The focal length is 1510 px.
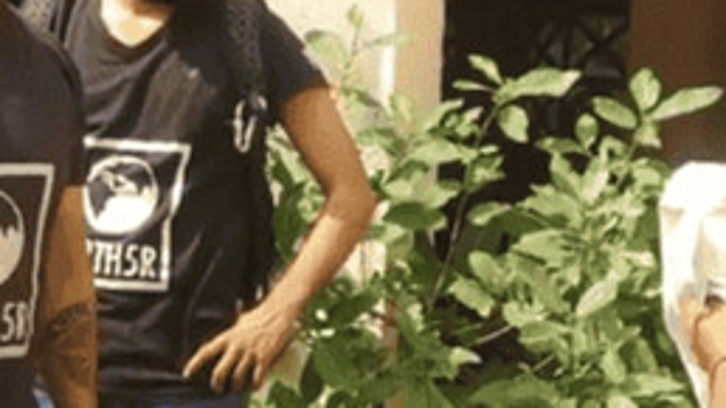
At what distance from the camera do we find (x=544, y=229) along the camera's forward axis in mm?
2949

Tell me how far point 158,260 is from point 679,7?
3.73m

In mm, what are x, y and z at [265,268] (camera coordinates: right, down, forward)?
(-179, 120, 2802)

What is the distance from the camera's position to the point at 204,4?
2737 mm

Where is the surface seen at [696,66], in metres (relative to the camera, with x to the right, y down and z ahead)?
(1.30, -0.54, 5.85)

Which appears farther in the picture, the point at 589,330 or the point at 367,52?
the point at 367,52

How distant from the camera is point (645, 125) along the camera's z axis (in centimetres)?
290

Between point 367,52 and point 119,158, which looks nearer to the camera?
point 119,158

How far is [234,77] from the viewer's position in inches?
106

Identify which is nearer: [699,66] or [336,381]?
[336,381]

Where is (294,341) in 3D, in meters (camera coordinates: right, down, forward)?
(-0.13, 0.27, 2.95)

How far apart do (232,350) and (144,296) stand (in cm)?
19

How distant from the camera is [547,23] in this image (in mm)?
9841

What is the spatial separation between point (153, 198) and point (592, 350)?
2.72 feet

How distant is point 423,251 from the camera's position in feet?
9.83

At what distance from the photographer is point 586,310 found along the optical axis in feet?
8.56

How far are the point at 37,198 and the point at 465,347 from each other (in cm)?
103

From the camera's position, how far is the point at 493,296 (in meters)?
3.04

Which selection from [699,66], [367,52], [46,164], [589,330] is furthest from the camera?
[699,66]

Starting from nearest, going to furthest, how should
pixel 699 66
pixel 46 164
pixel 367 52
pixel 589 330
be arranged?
pixel 46 164 < pixel 589 330 < pixel 367 52 < pixel 699 66

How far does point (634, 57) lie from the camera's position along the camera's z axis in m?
5.92

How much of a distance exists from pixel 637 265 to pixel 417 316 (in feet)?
1.40

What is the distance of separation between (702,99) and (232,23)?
0.86 meters
